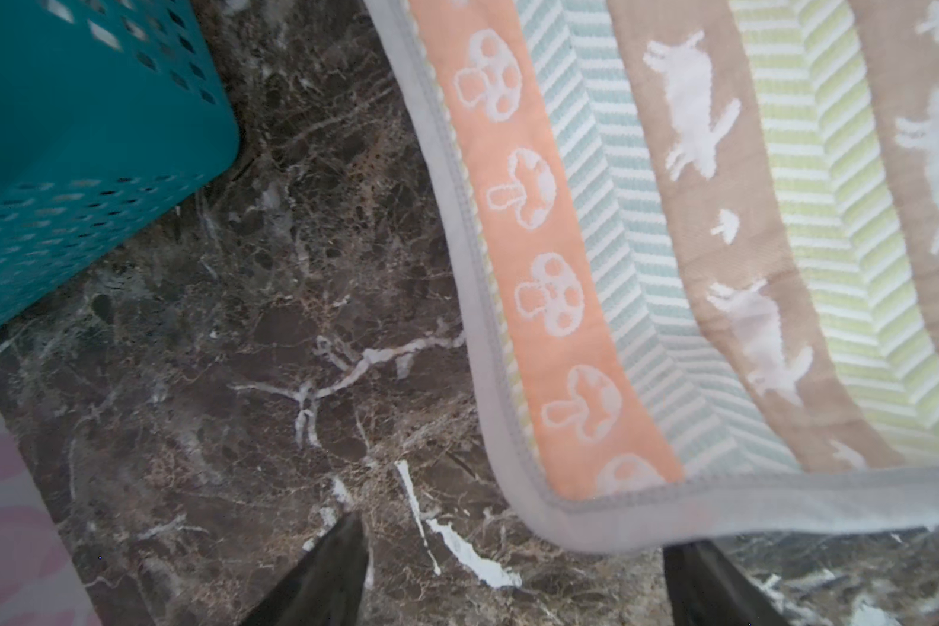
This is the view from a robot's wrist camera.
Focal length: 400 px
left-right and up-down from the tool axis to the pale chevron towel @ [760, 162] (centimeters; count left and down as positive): (-9, -7)
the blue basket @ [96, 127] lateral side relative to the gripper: left
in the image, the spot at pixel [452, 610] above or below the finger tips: below
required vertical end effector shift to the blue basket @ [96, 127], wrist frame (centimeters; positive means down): -8
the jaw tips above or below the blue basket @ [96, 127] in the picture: below
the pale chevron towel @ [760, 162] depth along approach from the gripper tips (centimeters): 8
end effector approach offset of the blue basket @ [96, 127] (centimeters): 7
